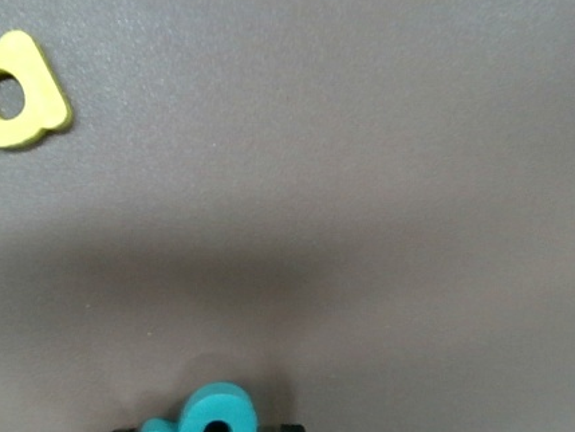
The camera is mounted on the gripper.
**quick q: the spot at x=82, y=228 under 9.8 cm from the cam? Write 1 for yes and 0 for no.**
0

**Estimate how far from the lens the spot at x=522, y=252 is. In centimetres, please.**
Approximately 17.5 cm.

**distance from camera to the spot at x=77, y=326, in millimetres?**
I'd estimate 138 mm.

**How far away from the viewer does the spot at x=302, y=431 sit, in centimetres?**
Depth: 14.9 cm.

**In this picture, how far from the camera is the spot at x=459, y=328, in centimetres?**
Depth: 17.1 cm.

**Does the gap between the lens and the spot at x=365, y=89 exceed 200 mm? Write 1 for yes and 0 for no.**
0

